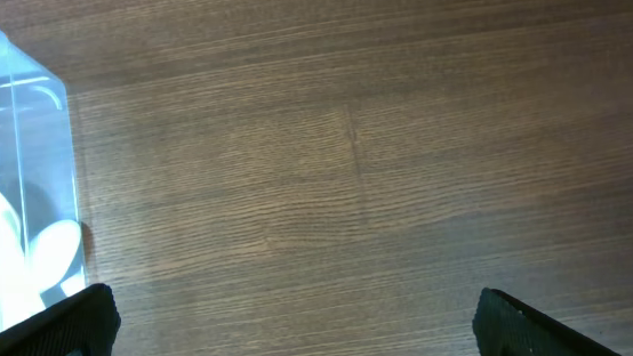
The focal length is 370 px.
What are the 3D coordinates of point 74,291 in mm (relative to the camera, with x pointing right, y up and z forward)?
(-169, -80, 250)

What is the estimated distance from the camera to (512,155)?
0.290 m

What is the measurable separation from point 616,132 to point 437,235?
0.543 ft

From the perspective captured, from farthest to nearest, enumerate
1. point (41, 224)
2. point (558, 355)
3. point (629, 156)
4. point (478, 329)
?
point (629, 156) → point (41, 224) → point (478, 329) → point (558, 355)

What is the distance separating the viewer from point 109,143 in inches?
10.67

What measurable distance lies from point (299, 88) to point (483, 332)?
0.748 ft

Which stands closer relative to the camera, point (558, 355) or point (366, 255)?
point (558, 355)

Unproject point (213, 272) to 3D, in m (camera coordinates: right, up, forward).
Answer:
(-0.074, -0.067, 0.262)

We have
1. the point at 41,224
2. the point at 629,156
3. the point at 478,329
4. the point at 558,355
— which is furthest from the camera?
the point at 629,156

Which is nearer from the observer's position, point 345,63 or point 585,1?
point 345,63

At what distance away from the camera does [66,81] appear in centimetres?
27.6

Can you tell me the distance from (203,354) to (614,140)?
34.6 centimetres

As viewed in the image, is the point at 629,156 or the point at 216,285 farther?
the point at 629,156

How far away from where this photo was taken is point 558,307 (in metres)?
0.275

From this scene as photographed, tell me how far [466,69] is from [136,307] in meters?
0.307

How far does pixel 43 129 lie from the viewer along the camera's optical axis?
267mm

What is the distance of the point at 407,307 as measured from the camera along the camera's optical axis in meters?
0.268

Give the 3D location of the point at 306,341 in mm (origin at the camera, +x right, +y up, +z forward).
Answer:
(-7, -114, 260)

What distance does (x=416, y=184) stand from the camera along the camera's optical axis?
0.925 feet

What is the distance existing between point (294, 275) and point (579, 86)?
269mm

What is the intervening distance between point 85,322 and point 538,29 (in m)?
0.361

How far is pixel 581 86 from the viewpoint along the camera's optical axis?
30.3 centimetres

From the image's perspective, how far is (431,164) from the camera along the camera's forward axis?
0.285 meters
